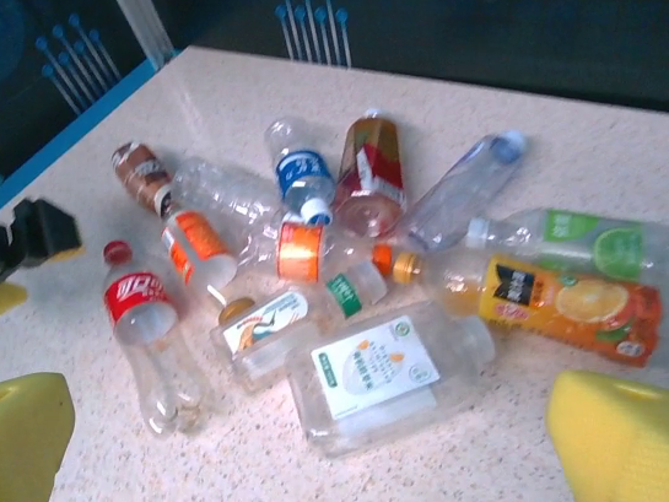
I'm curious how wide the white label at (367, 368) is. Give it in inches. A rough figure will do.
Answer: 2
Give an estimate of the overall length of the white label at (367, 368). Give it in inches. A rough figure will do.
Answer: 3
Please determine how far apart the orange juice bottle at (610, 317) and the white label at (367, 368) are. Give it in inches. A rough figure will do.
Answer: 7
